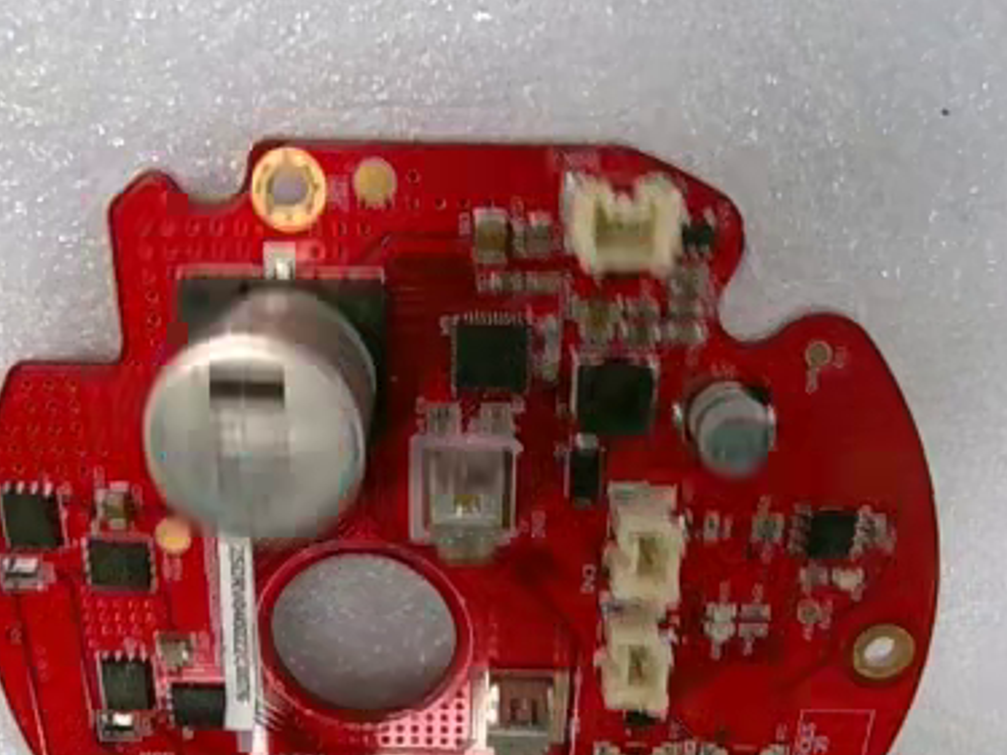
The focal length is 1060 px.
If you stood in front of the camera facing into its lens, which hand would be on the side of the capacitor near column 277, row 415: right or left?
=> right
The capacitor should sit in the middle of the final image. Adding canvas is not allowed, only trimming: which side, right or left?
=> right
